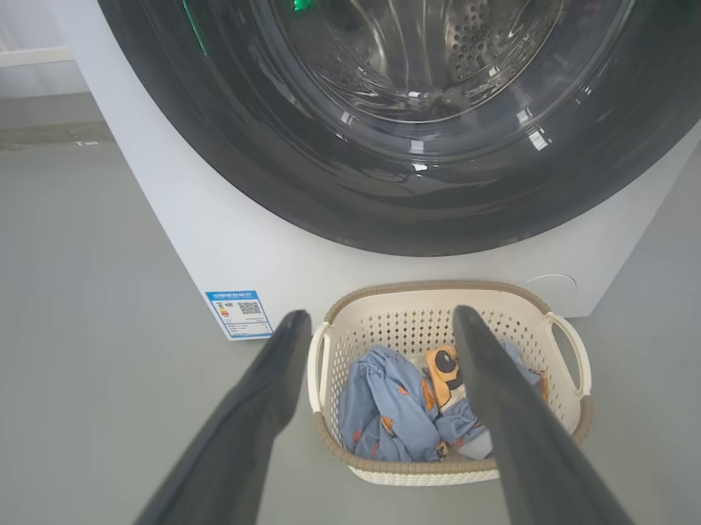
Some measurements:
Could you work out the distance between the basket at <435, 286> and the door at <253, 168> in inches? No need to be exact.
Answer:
Close to 11 inches.
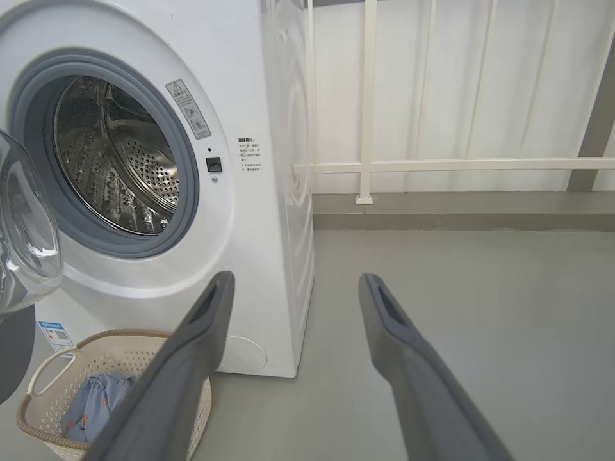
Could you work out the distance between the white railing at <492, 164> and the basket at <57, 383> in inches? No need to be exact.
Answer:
Close to 56 inches.
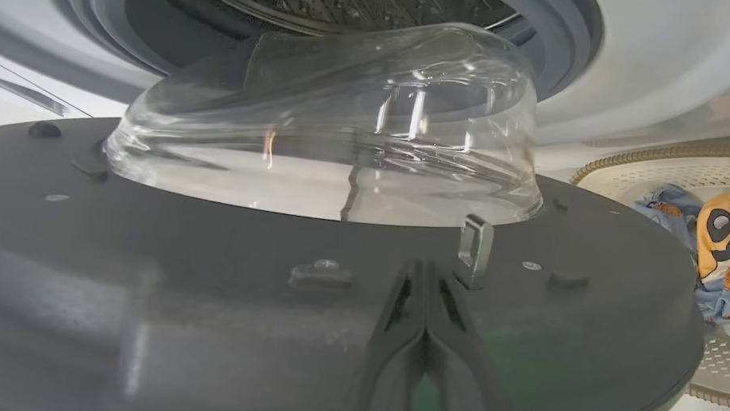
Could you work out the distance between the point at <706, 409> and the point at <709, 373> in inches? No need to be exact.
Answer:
Close to 4 inches.
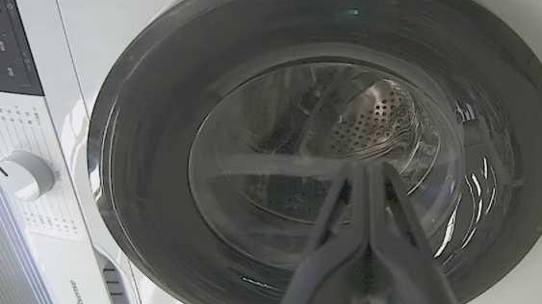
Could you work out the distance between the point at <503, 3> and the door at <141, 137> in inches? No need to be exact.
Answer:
Close to 14 inches.
